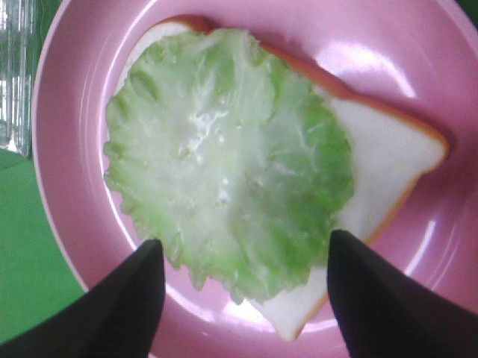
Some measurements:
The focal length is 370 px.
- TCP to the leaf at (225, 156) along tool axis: 0.044 m.
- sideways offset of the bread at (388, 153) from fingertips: Right: 0.052 m.
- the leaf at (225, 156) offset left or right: Left: 0.005 m.
